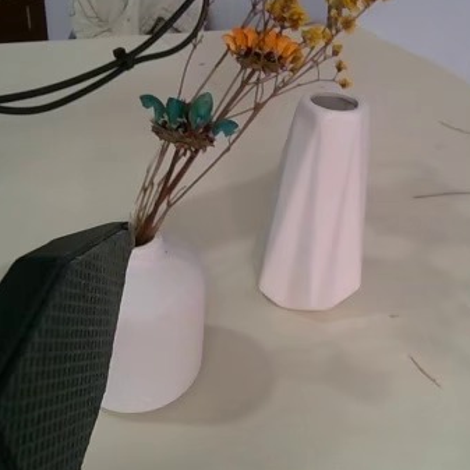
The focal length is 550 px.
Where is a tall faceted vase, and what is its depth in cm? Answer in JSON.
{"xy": [313, 250], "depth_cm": 35.6}
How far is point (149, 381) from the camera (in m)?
0.286
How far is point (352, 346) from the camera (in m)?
0.363
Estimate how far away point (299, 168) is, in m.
0.340
